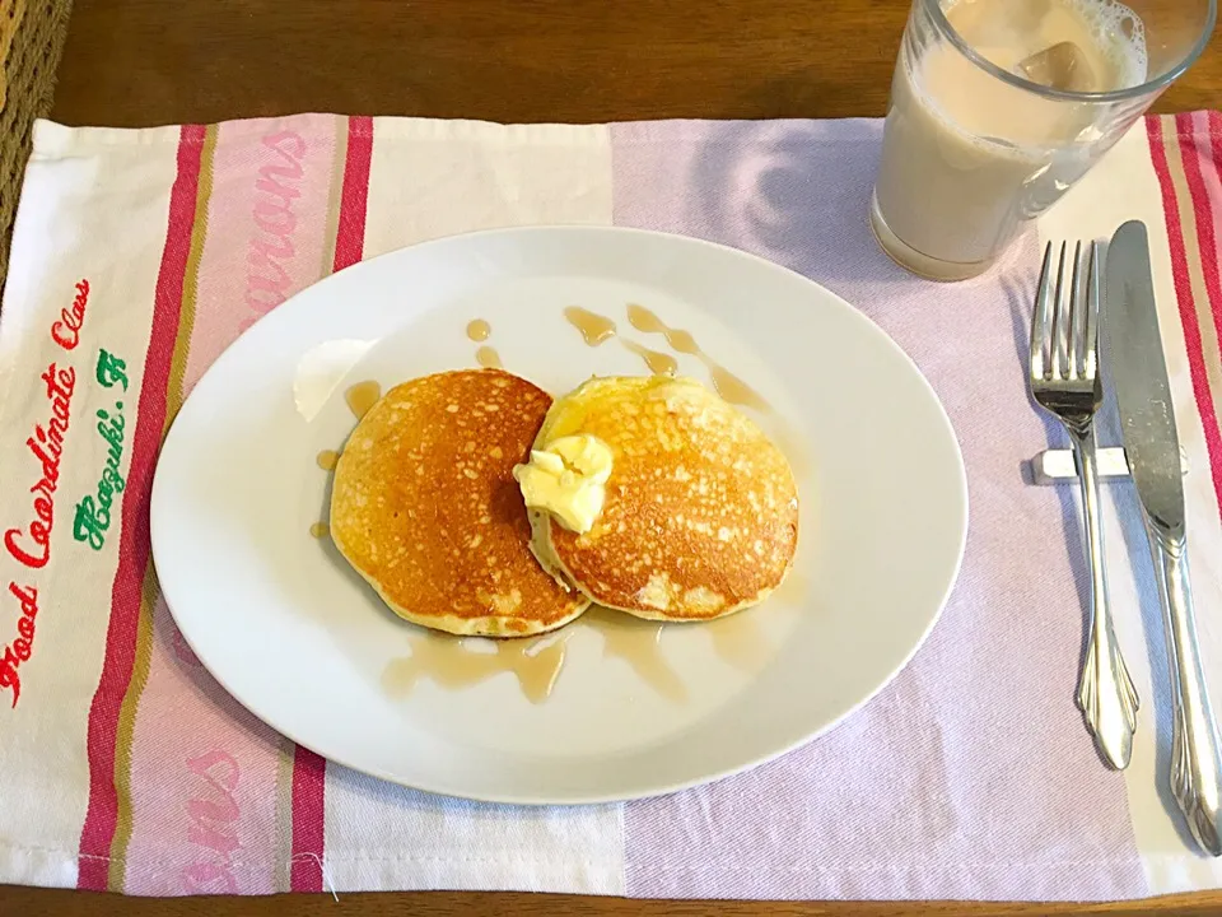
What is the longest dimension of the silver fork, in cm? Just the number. 21.3
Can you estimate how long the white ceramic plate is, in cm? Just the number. 30.5
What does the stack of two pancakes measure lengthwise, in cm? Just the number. 17.0
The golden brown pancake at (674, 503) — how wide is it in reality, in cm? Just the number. 10.0
